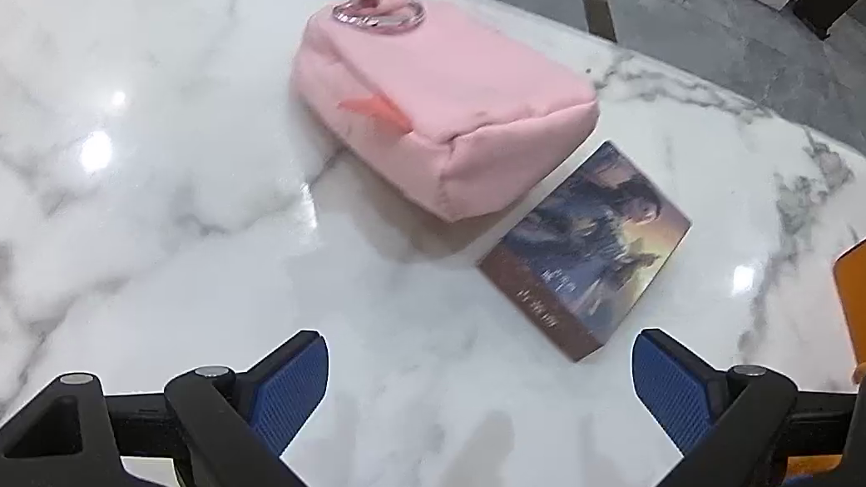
After a quarter turn to the right, which edge would the dark photo card box near (584, 255) be closer to, the bottom or top?
A) top B) bottom
B) bottom
To keep the dark photo card box near (584, 255) in view, which half of the photo should you cover, the right or left?
A) left B) right
A) left
